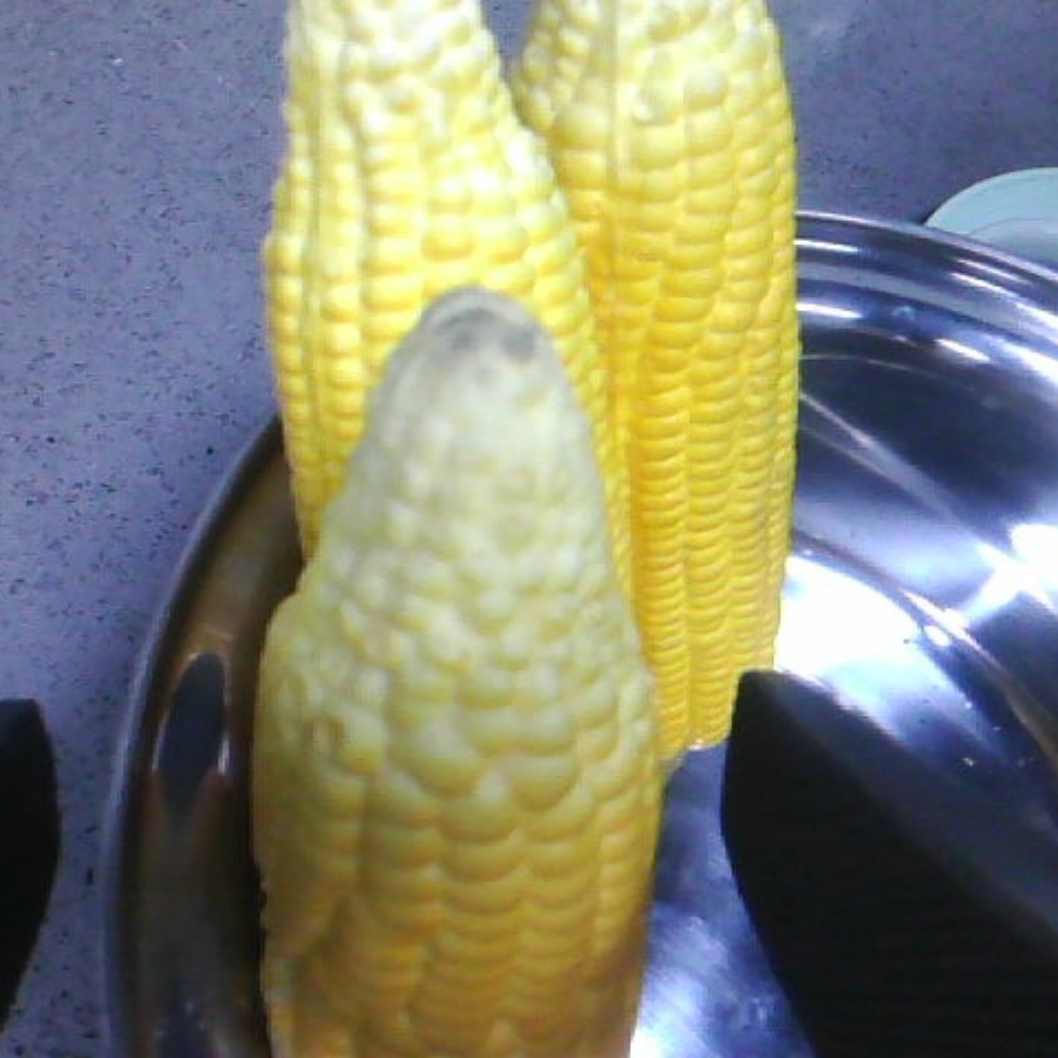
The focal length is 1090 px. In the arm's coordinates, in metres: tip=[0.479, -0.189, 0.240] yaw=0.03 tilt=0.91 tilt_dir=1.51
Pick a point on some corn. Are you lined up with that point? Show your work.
Corn: at (457, 754)
Spot straight below the gripper: (384, 755)
Error right in the picture ≈ 0.003 m
Error up in the picture ≈ -0.007 m
Picture right, in the arm's axes = (cos(yaw), sin(yaw)) = (cos(0.03), sin(0.03)) = (1.000, 0.030)
Picture up, in the arm's axes = (-sin(yaw), cos(yaw)) = (-0.030, 1.000)
Move = error right × picture right + error up × picture up = 0.003 × (1.000, 0.030) + (-0.007) × (-0.030, 1.000) = (0.003, -0.007) m
Goal = tip + move = (0.479, -0.189) + (0.003, -0.007) = (0.482, -0.196) m
Distance to move = √(0.003² + (-0.007)²) = 0.008 m
Lined up (within 0.02 m)? 0.008 < 0.02, so yes
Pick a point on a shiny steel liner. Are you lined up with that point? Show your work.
Shiny steel liner: at (951, 571)
Spot straight below the gripper: (384, 755)
Error right in the picture ≈ 0.148 m
Error up in the picture ≈ 0.076 m
Picture right, in the arm's axes = (cos(yaw), sin(yaw)) = (cos(0.03), sin(0.03)) = (1.000, 0.030)
Picture up, in the arm's axes = (-sin(yaw), cos(yaw)) = (-0.030, 1.000)
Move = error right × picture right + error up × picture up = 0.148 × (1.000, 0.030) + 0.076 × (-0.030, 1.000) = (0.146, 0.080) m
Goal = tip + move = (0.479, -0.189) + (0.146, 0.080) = (0.625, -0.109) m
Distance to move = √(0.146² + 0.080²) = 0.166 m
Lined up (within 0.02 m)? 0.166 ≥ 0.02, so no
